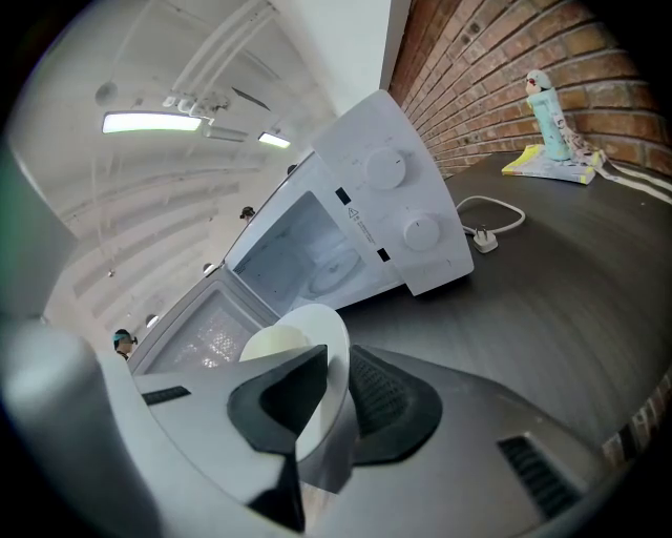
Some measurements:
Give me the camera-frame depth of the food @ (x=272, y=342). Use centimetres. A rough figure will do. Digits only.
13
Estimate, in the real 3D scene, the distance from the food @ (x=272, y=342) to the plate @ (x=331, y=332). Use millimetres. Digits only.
57
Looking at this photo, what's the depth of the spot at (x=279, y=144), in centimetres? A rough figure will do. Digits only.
302
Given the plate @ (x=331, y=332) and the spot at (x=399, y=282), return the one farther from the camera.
spot at (x=399, y=282)
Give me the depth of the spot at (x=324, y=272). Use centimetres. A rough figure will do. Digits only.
46
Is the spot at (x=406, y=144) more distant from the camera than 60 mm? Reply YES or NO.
YES
